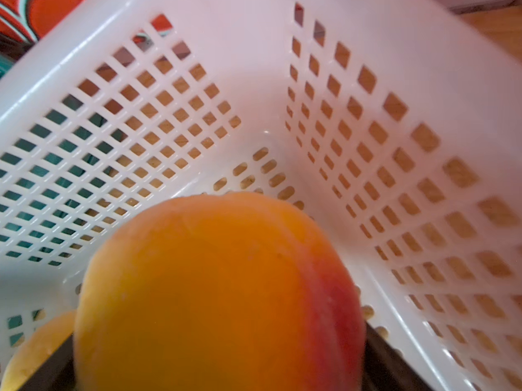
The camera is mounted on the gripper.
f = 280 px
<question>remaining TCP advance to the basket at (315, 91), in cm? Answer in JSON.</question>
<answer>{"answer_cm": 8.2}</answer>
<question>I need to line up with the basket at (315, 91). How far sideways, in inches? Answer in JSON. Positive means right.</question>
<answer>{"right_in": 1.8}</answer>
